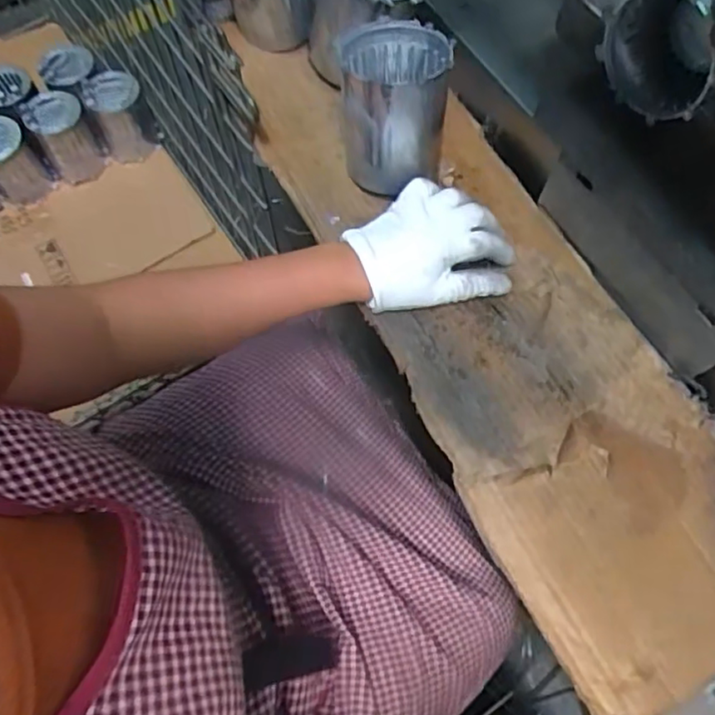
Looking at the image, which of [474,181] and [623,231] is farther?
[474,181]

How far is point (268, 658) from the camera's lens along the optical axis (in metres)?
0.44

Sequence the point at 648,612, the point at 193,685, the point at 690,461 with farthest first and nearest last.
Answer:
the point at 690,461 → the point at 648,612 → the point at 193,685

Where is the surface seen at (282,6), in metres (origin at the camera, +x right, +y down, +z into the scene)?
(-0.074, -0.343, 0.598)

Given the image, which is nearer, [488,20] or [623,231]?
[623,231]

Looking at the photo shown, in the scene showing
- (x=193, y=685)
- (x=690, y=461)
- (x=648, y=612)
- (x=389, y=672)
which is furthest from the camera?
(x=389, y=672)

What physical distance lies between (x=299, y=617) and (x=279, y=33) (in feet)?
1.89

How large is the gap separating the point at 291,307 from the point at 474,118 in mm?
295

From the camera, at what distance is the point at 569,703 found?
43.36 inches

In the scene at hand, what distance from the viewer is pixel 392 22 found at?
516 mm

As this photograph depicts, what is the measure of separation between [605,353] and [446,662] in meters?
0.32

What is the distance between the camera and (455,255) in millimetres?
504

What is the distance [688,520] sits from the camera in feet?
1.54

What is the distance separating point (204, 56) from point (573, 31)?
32.4cm

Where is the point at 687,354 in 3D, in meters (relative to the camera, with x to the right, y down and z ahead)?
(0.273, -0.002, 0.506)

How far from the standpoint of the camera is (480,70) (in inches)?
23.31

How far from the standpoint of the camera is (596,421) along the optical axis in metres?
0.50

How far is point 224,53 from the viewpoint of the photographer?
519 mm

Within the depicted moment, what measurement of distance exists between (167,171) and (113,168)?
0.09 m

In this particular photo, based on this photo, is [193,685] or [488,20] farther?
[488,20]

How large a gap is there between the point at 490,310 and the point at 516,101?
7.66 inches

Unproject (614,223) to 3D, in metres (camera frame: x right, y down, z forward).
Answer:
(0.217, -0.113, 0.515)

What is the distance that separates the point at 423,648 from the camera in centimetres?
57.4
